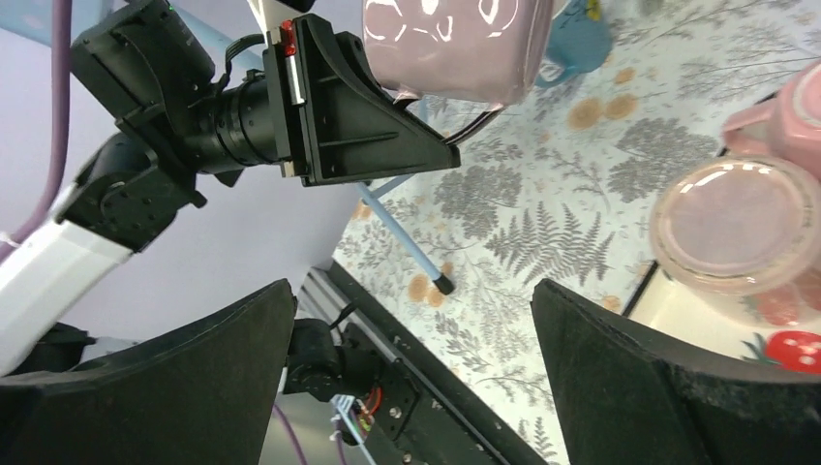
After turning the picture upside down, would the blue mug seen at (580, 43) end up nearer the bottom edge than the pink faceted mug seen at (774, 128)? yes
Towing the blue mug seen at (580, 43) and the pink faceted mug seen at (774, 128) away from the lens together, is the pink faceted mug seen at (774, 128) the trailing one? yes
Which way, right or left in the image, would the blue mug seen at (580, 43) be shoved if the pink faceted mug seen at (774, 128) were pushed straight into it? left
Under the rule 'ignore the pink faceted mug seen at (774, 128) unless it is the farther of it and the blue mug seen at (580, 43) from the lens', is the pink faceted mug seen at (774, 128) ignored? yes
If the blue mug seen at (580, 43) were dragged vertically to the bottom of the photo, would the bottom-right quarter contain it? yes
